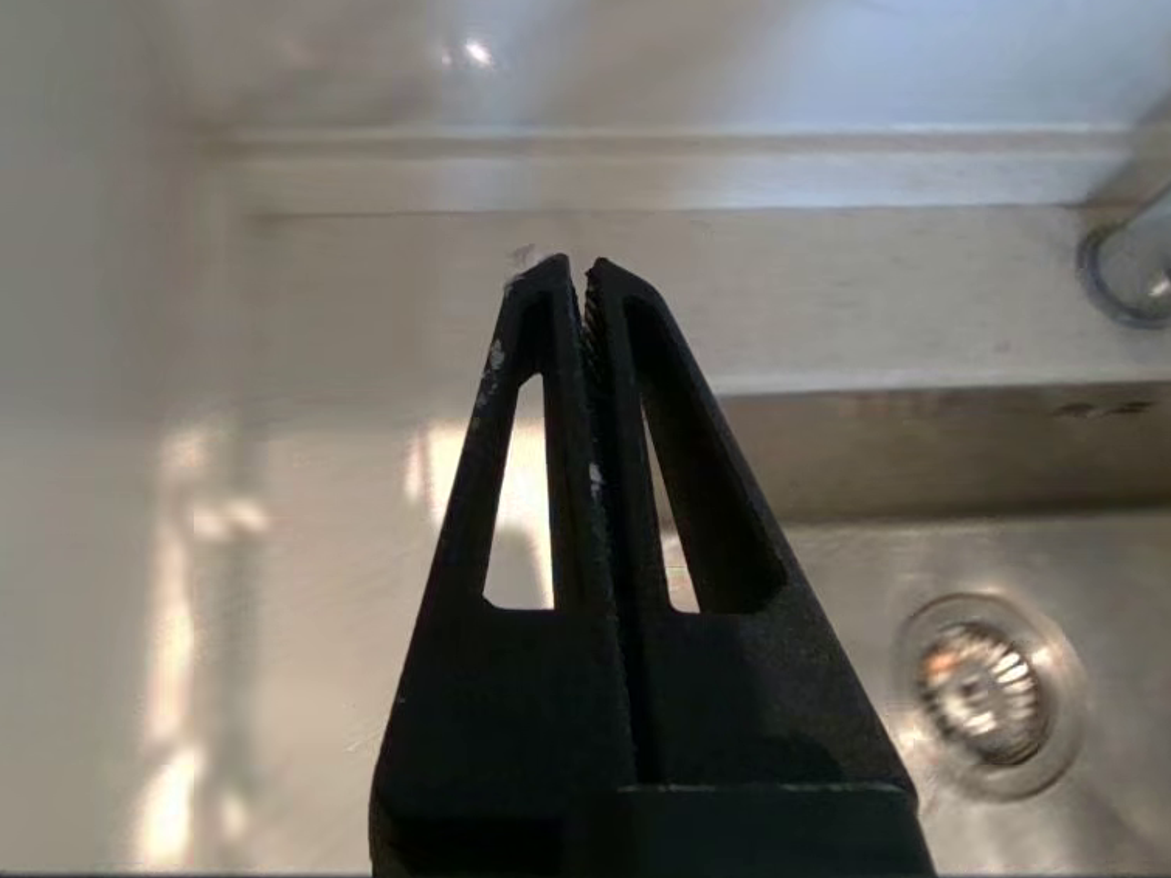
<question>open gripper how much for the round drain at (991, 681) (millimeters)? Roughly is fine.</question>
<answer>~111 millimetres.</answer>
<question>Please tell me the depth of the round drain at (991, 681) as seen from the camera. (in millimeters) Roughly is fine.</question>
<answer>~624 millimetres.</answer>
